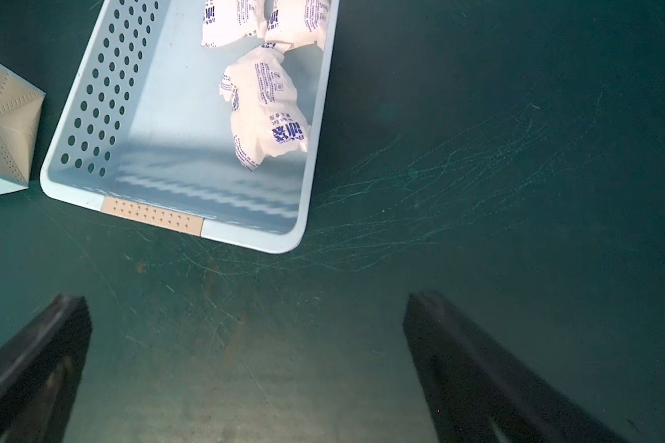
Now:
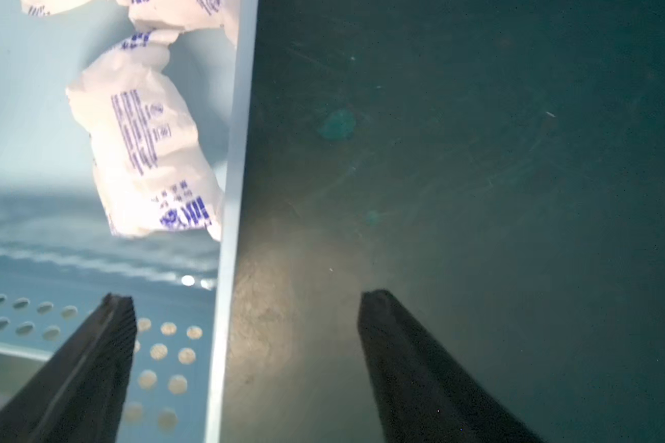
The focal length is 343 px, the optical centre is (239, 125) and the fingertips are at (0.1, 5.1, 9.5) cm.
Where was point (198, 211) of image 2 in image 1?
[295, 129]
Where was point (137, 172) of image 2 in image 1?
[263, 102]
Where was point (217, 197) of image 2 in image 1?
[307, 125]
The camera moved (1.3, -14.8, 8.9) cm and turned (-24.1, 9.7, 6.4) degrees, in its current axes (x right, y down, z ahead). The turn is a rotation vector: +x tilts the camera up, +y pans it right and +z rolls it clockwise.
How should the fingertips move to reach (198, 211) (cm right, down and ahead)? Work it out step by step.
Same point in image 1: (295, 129)
Lens distortion: small
Corrected for the turn = (295, 129) rotated by (24.1, -9.7, -6.4) degrees = (230, -26)
Disparity in y = -26 - 211 = -237 px
Pixels from centre = -26 - 125 = -151 px
Depth = (focal length * move down - pixels from centre * move ahead) / disparity = (343 * (-14.8) - (-151) * 8.9) / (-237) = (-5076.4 - (-1343.9)) / (-237) = -3732.5 / (-237) = 15.7 cm
Right of the camera ≈ -1.9 cm
Down from the camera ≈ 3.7 cm
Offset = (right, down, depth) - fingertips = (-1.9, 3.7, 15.7) - (0.1, 5.1, 9.5) = (-2.0, -1.4, 6.2) cm
If I closed now, would that point be between the fingertips? no
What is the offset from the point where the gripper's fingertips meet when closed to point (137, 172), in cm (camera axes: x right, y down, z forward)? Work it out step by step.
Same point in image 1: (263, 102)
Lens distortion: small
Corrected for the turn = (263, 102) rotated by (24.1, -9.7, -6.4) degrees = (191, -57)
Disparity in y = -57 - 172 = -229 px
Pixels from centre = -57 - 125 = -182 px
Depth = (focal length * move down - pixels from centre * move ahead) / disparity = (343 * (-14.8) - (-182) * 8.9) / (-229) = (-5076.4 - (-1619.8)) / (-229) = -3456.6 / (-229) = 15.1 cm
Right of the camera ≈ -4.5 cm
Down from the camera ≈ 1.9 cm
Offset = (right, down, depth) - fingertips = (-4.5, 1.9, 15.1) - (0.1, 5.1, 9.5) = (-4.6, -3.2, 5.6) cm
If I closed now, would that point be between the fingertips? no
